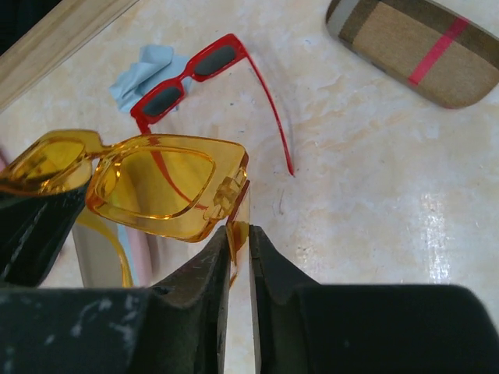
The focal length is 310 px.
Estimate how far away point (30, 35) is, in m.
0.383
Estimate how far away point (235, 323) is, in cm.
33.5
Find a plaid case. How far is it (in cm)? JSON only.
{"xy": [425, 46], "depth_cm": 24.8}
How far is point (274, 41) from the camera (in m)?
0.330
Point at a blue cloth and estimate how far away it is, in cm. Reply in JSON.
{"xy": [158, 65], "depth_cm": 36.3}
